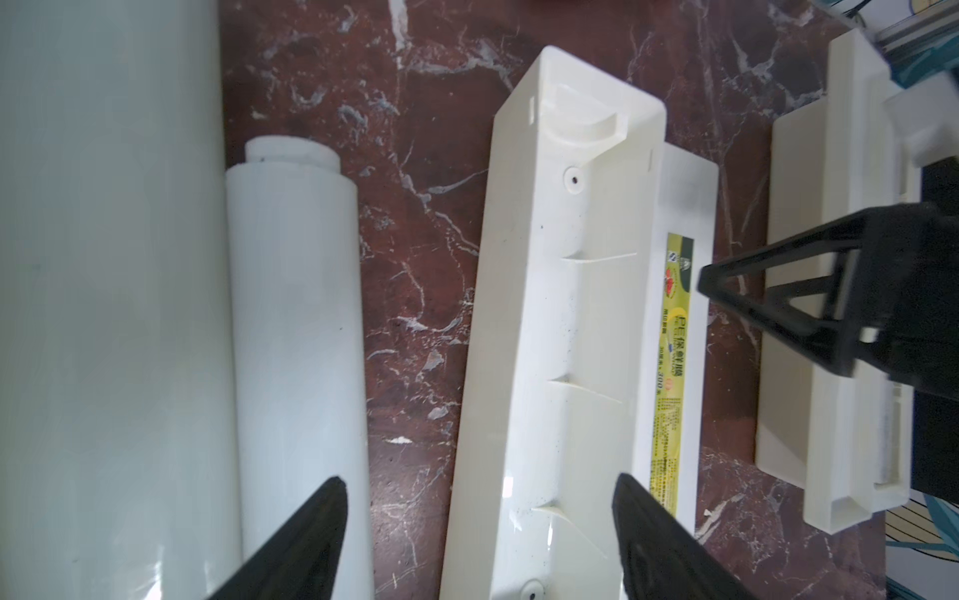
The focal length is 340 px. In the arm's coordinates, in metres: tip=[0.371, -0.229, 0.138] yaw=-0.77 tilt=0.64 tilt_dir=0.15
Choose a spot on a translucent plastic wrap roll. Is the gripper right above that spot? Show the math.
Translucent plastic wrap roll: pixel (121, 505)
Where the gripper would land: (397, 391)
Offset right in the picture ≈ -0.104 m
Offset up in the picture ≈ -0.015 m
Picture right, in the arm's axes = (cos(yaw), sin(yaw)) = (cos(-0.77), sin(-0.77)) = (0.718, -0.696)
Picture up, in the arm's axes = (-sin(yaw), cos(yaw)) = (0.696, 0.718)
Move = offset right × picture right + offset up × picture up = -0.104 × (0.718, -0.696) + (-0.015) × (0.696, 0.718) = (-0.085, 0.062) m
Goal = tip + move = (0.371, -0.229) + (-0.085, 0.062) = (0.286, -0.167) m
Distance to move = √((-0.085)² + 0.062²) = 0.105 m
Lined up (within 0.02 m)? 0.105 ≥ 0.02, so no
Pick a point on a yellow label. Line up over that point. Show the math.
Yellow label: pixel (671, 363)
Where the gripper would land: (397, 391)
Offset right in the picture ≈ 0.197 m
Offset up in the picture ≈ 0.008 m
Picture right, in the arm's axes = (cos(yaw), sin(yaw)) = (cos(-0.77), sin(-0.77)) = (0.718, -0.696)
Picture up, in the arm's axes = (-sin(yaw), cos(yaw)) = (0.696, 0.718)
Move = offset right × picture right + offset up × picture up = 0.197 × (0.718, -0.696) + 0.008 × (0.696, 0.718) = (0.147, -0.131) m
Goal = tip + move = (0.371, -0.229) + (0.147, -0.131) = (0.518, -0.360) m
Distance to move = √(0.147² + (-0.131)²) = 0.197 m
Already lined up (within 0.02 m)? 0.197 ≥ 0.02, so no
